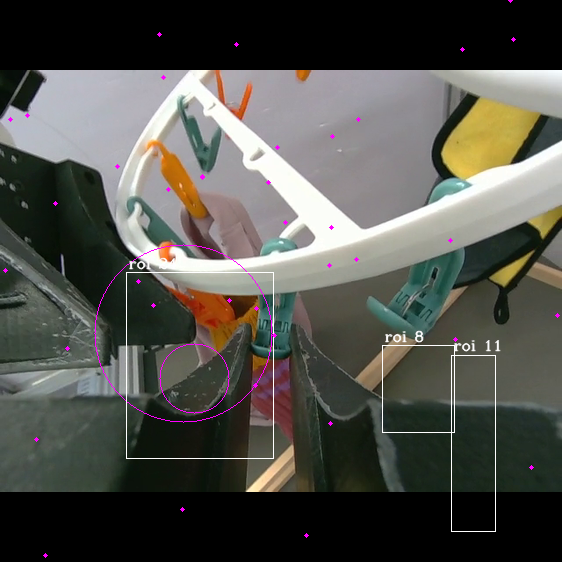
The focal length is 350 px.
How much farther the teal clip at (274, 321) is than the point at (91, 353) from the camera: 2.5 cm.
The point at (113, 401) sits 3.4 cm from the camera.
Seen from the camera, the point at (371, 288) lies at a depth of 62.2 cm.
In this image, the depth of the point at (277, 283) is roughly 11.7 cm.
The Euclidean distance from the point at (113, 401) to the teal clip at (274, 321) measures 10.0 cm.
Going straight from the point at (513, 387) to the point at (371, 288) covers 25.8 cm.
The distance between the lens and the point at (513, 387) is 45.5 cm.
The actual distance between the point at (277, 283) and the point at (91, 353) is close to 6.3 cm.
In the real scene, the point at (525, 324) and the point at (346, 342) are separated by 26.5 cm, point to point.
